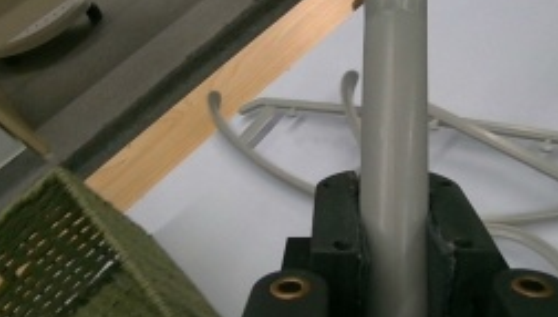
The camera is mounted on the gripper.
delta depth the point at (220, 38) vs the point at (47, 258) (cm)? 119.3 centimetres
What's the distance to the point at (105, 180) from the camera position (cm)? 52.8 centimetres
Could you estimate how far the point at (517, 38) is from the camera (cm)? 44.8 centimetres
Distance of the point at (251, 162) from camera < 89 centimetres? Yes
